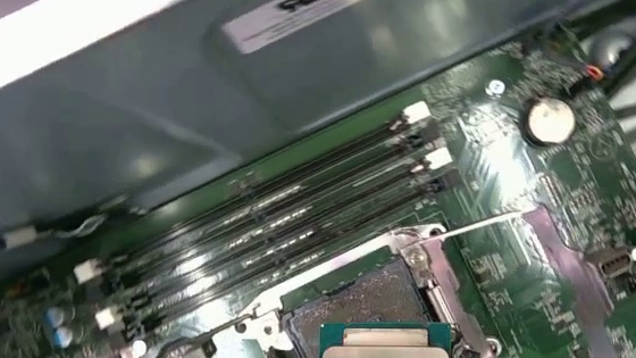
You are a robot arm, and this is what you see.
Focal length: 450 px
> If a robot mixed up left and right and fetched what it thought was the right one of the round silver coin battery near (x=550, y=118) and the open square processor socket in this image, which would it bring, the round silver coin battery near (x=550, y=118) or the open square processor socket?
the open square processor socket
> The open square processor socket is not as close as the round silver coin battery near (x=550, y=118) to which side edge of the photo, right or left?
right
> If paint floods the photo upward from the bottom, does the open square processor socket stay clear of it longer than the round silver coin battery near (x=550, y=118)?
no
